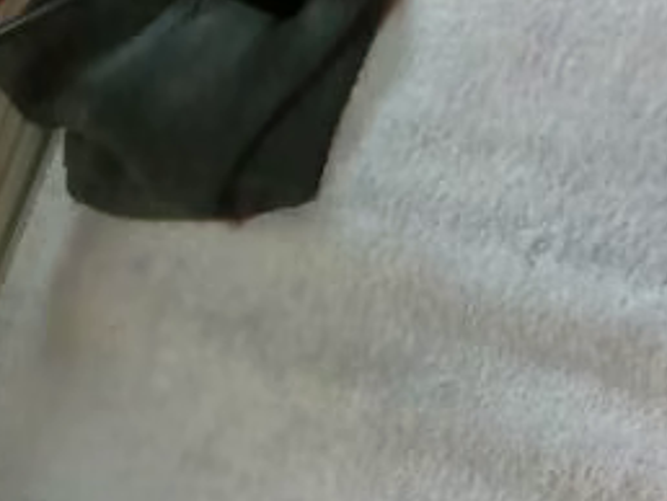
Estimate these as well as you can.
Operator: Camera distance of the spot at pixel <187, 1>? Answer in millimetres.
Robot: 719 millimetres
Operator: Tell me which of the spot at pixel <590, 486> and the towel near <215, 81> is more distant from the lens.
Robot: the towel near <215, 81>
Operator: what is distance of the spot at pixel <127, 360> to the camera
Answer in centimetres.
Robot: 69.7 centimetres
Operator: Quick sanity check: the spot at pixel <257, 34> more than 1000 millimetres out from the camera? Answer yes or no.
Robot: no
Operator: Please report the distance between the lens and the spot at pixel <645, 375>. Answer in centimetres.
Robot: 49.1 centimetres
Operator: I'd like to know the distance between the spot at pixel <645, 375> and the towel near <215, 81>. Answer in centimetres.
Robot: 26.5 centimetres
